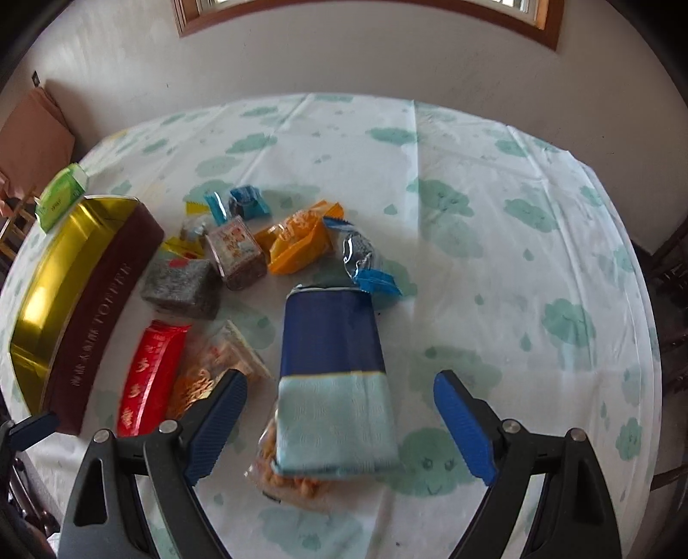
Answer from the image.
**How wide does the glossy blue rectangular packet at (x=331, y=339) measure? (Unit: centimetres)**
around 5.2cm

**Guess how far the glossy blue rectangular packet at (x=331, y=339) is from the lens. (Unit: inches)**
around 5.4in

